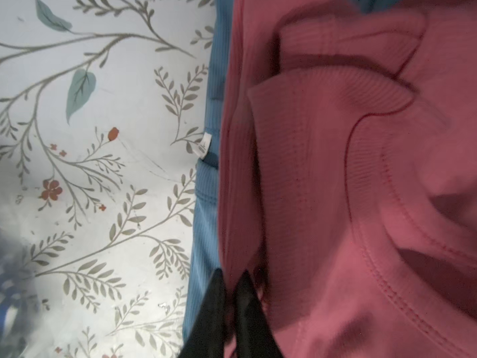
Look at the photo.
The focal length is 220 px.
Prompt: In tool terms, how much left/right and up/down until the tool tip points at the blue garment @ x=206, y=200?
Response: Jog 1.7 cm left and 0.3 cm up.

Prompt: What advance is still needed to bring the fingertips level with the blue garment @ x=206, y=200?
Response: 4.9 cm forward.

